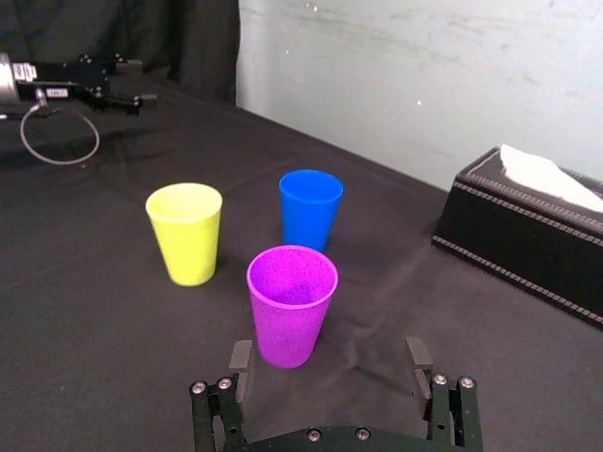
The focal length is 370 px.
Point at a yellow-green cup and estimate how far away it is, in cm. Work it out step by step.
Position in the image: (183, 211)
Opposite edges: (177, 184), (209, 277)
Size in pixels = √((209 − 177)² + (277 − 184)²) = 98 px
Real size ≈ 9.3 cm
Distance from the camera = focal length × real size / size in pixels = 370 × 9.3 / 98 = 35.1 cm
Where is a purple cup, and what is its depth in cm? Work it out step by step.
Position in the image: (292, 278)
Opposite edges: (263, 355), (303, 247)
Size in pixels = √((303 − 263)² + (355 − 247)²) = 115 px
Real size ≈ 9.0 cm
Distance from the camera = focal length × real size / size in pixels = 370 × 9.0 / 115 = 29.0 cm
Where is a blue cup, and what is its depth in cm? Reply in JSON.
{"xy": [311, 192], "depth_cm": 40.6}
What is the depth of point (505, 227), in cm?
37.9
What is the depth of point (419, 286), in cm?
38.7
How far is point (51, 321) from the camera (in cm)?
30.7
